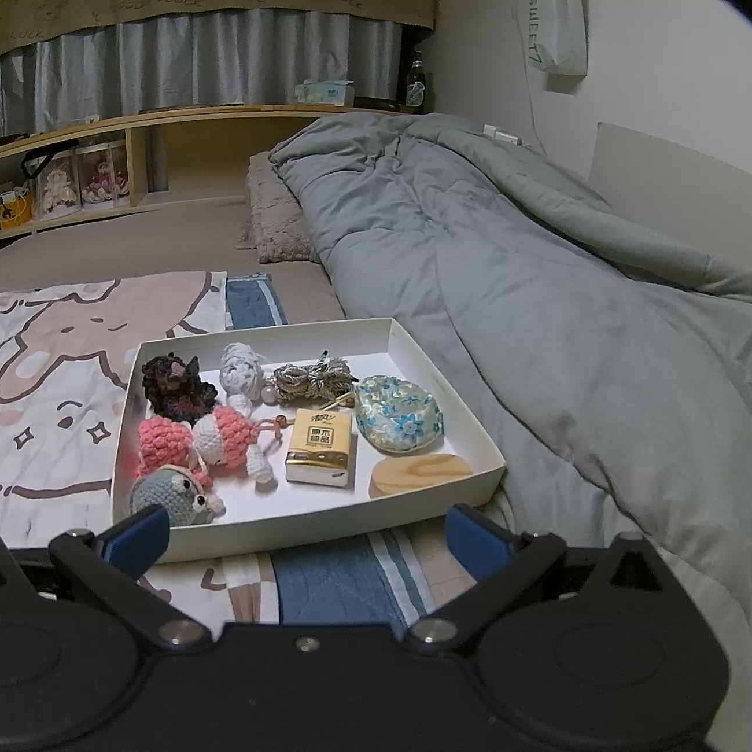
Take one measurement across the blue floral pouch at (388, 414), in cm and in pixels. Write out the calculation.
Actual size ≈ 8.7 cm
Endpoints: (354, 414), (441, 414)
Size in the image = 441 - 354 = 87 px
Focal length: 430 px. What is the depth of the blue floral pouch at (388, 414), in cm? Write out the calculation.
Depth = focal length × actual size / size in the image = 430 × 8.7 / 87 = 43.0 cm
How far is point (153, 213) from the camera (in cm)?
109.6
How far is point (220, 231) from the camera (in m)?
1.01
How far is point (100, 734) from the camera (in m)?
0.03
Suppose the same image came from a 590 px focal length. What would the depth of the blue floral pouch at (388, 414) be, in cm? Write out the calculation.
Depth = focal length × actual size / size in the image = 590 × 8.7 / 87 = 59.0 cm
